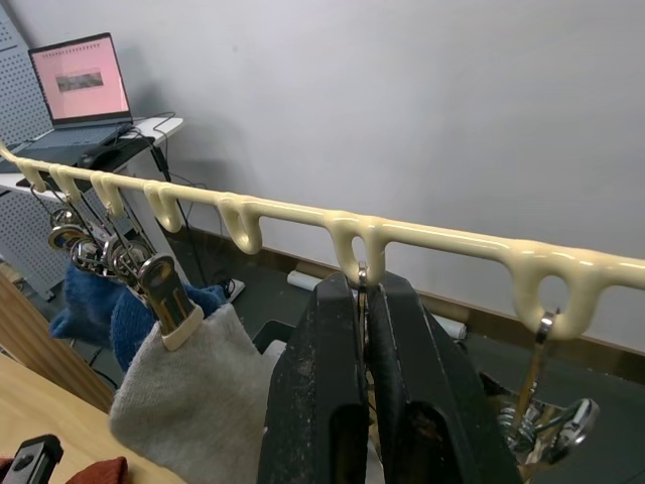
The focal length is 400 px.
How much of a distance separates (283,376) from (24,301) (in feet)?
1.587

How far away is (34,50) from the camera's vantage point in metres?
1.171

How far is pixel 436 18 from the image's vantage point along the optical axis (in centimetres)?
69.2

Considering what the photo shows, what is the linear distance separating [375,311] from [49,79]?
4.817ft

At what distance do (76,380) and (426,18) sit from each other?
0.779 m

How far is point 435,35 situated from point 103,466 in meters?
0.779

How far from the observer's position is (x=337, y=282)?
0.284 feet

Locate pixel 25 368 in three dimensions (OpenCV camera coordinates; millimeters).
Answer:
(-329, 144, 434)

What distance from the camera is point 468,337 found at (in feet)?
3.430

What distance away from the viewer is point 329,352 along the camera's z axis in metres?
0.067

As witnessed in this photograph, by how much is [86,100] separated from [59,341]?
0.957 m

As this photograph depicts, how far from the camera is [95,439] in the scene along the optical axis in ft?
1.144

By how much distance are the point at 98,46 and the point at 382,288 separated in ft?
4.306

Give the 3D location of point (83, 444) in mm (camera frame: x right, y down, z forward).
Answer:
(-212, 182, 347)

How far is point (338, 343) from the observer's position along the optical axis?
0.069 metres

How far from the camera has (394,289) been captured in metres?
0.083

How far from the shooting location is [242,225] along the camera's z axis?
0.355 feet

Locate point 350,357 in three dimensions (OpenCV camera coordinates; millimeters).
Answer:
(5, 20, 66)
